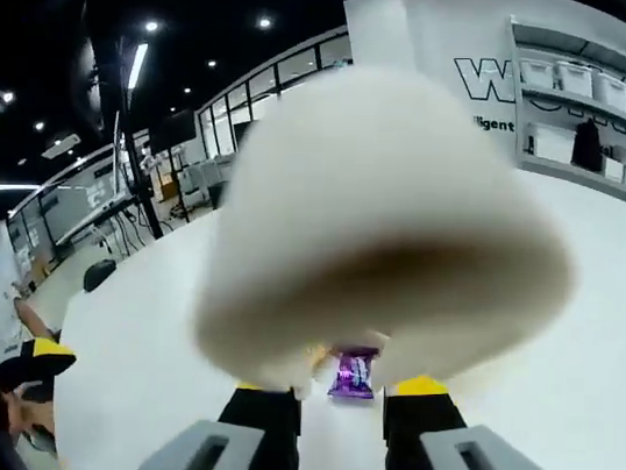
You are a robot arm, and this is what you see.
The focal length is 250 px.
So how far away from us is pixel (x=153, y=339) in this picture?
Approx. 0.7 ft.

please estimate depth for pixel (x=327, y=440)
Approx. 0.3 ft.

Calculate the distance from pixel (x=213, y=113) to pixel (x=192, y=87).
Approx. 4.0 ft.

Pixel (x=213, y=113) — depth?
Approx. 16.8 ft.

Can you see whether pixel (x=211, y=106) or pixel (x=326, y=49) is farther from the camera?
Pixel (x=211, y=106).

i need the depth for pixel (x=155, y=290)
Approx. 1.0 ft.

